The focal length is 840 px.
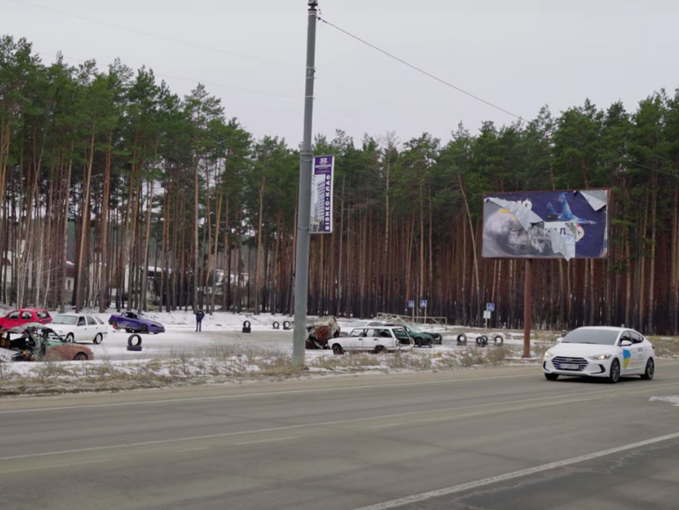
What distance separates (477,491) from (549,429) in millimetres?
5157

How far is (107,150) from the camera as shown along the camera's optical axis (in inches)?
2660

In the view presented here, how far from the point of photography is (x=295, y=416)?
13.5 m

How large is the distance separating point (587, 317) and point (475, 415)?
63851mm

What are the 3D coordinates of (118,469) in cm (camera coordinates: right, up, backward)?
(-223, -216, -833)

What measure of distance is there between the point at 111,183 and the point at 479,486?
7438 centimetres

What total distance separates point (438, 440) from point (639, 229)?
65844 millimetres

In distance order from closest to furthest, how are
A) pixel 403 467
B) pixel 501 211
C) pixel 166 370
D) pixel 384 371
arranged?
pixel 403 467, pixel 166 370, pixel 384 371, pixel 501 211

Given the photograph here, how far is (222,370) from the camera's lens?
71.9 feet

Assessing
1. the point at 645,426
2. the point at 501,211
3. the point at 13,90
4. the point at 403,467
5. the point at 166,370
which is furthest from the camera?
the point at 13,90

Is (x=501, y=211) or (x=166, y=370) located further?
(x=501, y=211)

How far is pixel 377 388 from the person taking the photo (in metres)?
19.7

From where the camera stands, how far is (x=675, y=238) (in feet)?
230

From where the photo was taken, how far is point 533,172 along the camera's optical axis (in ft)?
260

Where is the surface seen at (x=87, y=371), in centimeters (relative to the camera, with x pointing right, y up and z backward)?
(-598, -276, -1962)

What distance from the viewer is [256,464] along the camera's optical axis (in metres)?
8.95

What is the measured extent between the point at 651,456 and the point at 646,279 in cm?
6801

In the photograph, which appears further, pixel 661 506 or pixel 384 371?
pixel 384 371

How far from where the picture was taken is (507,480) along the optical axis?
337 inches

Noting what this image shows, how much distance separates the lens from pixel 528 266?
33.1 m

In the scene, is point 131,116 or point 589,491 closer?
point 589,491

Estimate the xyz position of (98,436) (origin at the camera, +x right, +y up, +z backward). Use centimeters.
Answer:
(-309, -233, -1062)

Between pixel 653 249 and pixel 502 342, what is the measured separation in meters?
28.8
